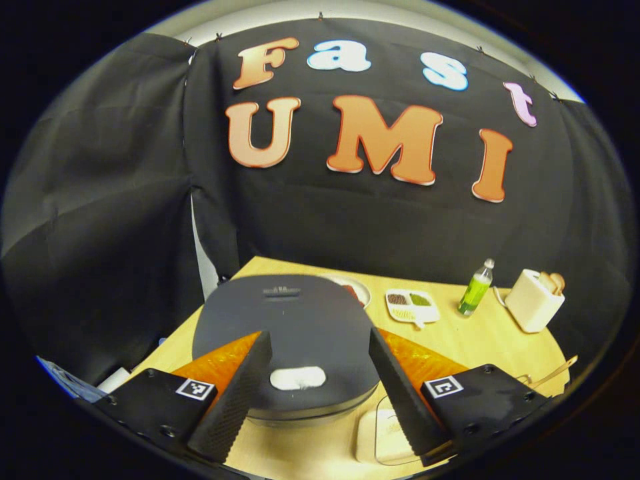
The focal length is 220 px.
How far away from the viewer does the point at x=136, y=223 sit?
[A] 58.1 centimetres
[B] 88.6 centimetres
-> [A]
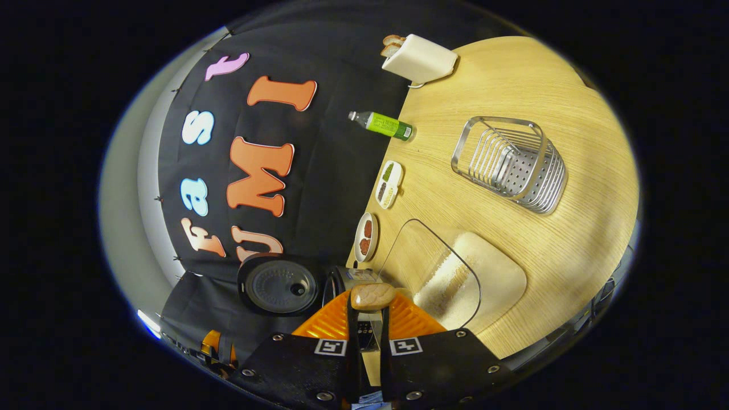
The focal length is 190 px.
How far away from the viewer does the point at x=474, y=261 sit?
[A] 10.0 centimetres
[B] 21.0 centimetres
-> [B]
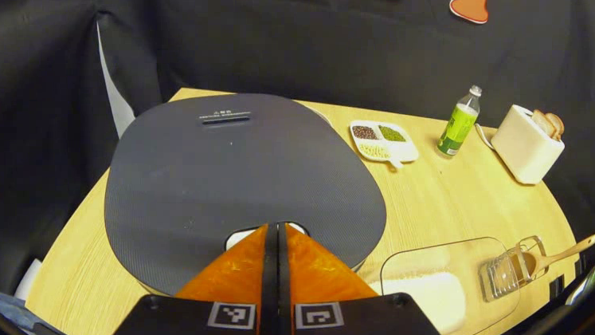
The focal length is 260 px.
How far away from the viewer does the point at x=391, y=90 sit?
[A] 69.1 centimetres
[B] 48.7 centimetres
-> [A]
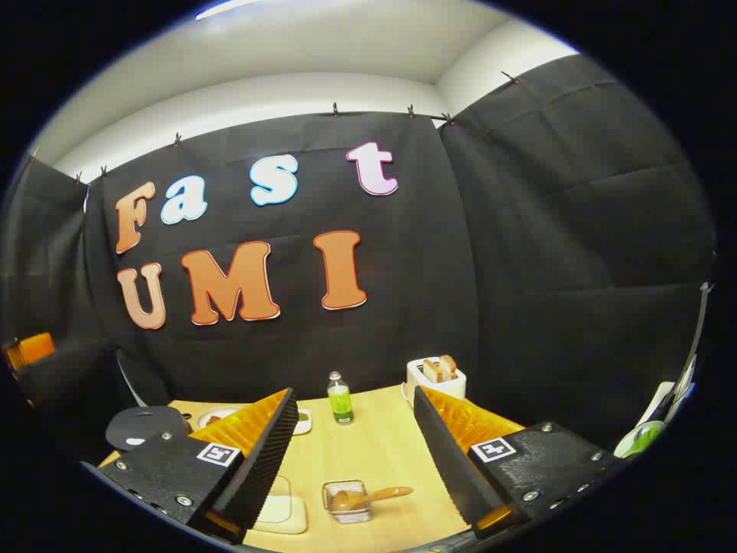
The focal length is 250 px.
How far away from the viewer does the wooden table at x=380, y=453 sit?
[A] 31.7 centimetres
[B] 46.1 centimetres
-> [B]
